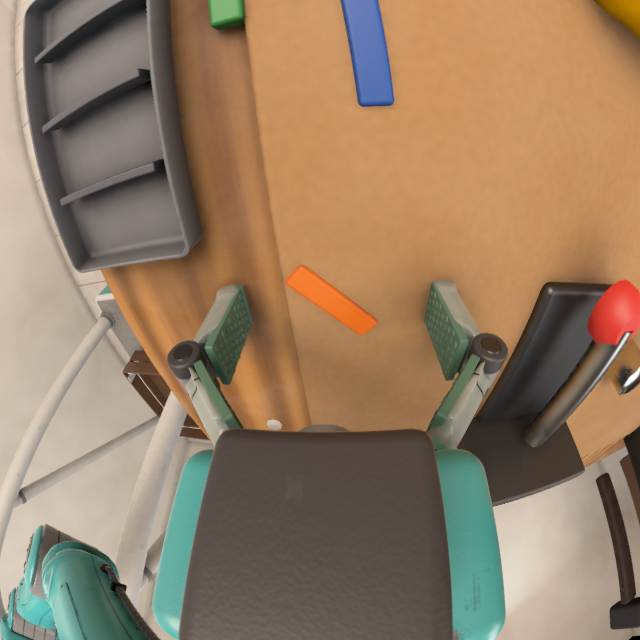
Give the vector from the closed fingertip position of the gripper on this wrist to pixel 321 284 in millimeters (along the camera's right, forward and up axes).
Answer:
(-7, -12, 7)

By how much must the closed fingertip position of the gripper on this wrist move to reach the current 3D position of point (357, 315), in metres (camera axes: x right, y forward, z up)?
(0.010, -0.001, -0.006)

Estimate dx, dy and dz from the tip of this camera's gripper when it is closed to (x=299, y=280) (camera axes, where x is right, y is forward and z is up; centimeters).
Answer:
(-1.7, -1.3, 0.9)

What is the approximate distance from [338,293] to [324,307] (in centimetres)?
1.0

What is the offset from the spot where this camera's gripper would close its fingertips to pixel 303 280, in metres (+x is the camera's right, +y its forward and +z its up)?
(-0.015, -0.013, 0.009)

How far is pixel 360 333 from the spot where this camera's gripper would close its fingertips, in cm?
2.1

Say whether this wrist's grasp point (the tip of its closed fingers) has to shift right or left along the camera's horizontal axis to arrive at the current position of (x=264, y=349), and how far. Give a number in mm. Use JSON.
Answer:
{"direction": "left", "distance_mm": 41}

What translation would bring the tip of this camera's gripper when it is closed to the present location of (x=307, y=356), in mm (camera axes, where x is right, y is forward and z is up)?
(-15, 22, -29)

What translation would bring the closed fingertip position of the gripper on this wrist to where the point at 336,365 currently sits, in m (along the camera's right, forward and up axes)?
(0.002, 0.026, -0.035)

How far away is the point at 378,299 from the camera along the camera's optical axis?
13.0cm

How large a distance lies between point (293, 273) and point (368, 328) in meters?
0.05

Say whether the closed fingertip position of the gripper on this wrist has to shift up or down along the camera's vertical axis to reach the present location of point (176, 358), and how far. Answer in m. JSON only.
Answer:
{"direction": "down", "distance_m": 0.023}

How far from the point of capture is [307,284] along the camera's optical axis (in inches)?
4.89

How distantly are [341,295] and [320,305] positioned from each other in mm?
11

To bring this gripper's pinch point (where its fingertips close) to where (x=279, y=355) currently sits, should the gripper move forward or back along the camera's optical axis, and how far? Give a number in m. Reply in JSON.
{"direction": "forward", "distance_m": 0.031}

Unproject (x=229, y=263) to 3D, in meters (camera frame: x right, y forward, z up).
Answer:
(-0.043, 0.127, 0.027)

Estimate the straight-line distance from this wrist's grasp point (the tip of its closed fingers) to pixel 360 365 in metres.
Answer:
0.05

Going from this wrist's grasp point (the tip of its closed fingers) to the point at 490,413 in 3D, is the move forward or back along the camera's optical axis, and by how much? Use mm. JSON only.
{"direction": "forward", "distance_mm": 52}

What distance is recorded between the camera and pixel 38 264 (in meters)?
0.80

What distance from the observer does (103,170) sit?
0.09 meters
